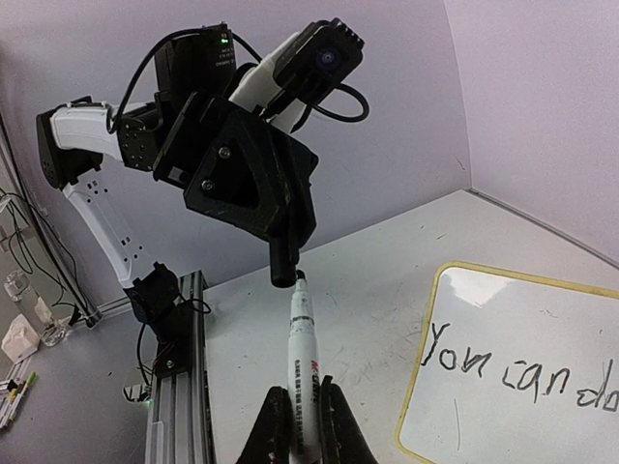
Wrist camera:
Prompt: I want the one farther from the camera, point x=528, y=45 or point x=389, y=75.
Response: point x=389, y=75

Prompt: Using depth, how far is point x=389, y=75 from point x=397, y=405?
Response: 0.67 m

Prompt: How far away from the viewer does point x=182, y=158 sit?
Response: 0.20 m

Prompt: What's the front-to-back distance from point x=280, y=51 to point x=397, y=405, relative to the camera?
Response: 0.18 m

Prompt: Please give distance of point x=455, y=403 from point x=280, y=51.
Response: 0.32 m

